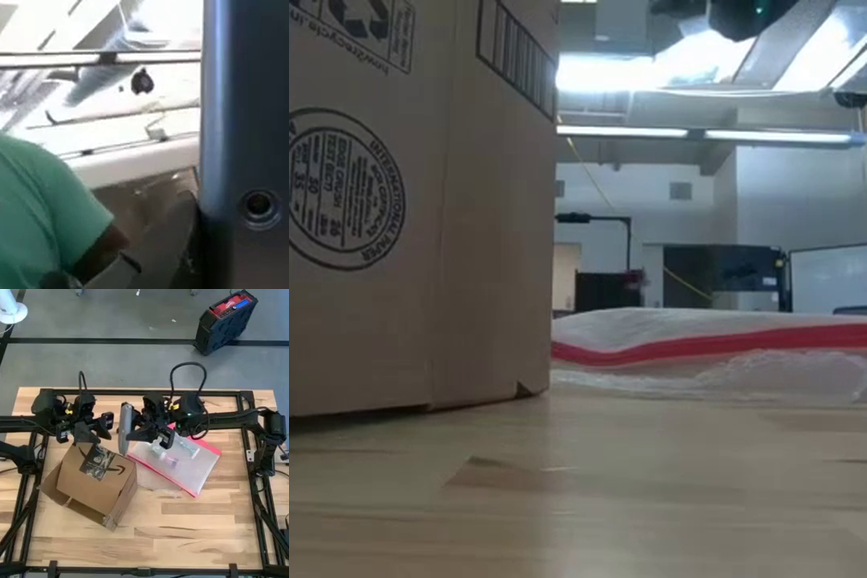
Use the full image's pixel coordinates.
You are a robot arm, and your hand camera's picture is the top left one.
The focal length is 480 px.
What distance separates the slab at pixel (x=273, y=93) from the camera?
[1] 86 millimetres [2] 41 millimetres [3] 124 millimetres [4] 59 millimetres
1
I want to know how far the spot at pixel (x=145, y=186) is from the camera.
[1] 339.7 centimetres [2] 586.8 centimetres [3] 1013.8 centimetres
2
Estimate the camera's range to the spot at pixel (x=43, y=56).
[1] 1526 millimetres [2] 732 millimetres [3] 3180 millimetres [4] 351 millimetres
3
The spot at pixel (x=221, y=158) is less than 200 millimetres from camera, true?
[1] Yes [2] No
1
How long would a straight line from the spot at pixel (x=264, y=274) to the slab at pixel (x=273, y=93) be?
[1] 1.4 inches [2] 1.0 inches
1
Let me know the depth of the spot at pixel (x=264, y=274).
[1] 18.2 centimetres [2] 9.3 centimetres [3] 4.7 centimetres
2
